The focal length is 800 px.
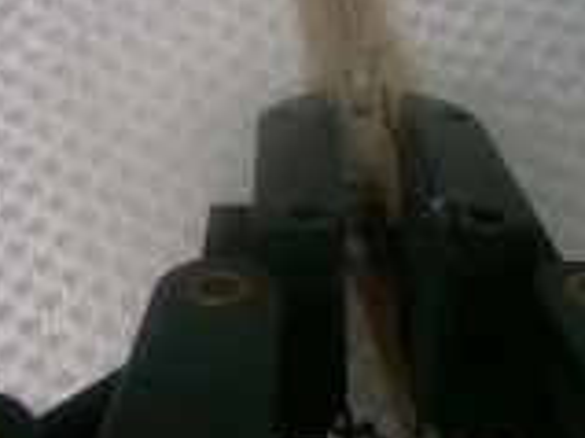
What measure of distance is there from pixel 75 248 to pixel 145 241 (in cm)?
2.1

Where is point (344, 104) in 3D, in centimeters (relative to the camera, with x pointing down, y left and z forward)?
(-1.5, -0.7, 10.1)

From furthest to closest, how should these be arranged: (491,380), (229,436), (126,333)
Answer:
(126,333) > (491,380) > (229,436)

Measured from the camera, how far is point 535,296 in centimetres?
7.1

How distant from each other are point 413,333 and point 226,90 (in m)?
0.042

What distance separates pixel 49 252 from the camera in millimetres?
122

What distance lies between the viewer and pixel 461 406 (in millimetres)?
80

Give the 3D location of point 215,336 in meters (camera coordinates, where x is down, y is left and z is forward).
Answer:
(0.009, 0.006, 0.066)

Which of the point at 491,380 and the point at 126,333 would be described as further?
the point at 126,333

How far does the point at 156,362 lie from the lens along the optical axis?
6.3 cm

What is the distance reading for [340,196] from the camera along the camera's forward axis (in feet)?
0.268

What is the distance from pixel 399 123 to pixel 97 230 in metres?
0.048

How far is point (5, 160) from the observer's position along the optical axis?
0.403ft

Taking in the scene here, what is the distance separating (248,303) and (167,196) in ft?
0.122

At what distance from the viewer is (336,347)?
7.9cm

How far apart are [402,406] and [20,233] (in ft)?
0.210

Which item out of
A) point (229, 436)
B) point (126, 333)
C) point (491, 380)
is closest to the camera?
point (229, 436)

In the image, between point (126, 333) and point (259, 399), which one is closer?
point (259, 399)

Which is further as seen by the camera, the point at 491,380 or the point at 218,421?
the point at 491,380

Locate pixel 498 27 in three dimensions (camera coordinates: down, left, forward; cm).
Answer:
(-2.6, -2.7, 10.5)

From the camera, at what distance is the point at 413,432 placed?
3.55 inches

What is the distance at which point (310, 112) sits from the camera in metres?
0.096

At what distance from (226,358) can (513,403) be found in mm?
31
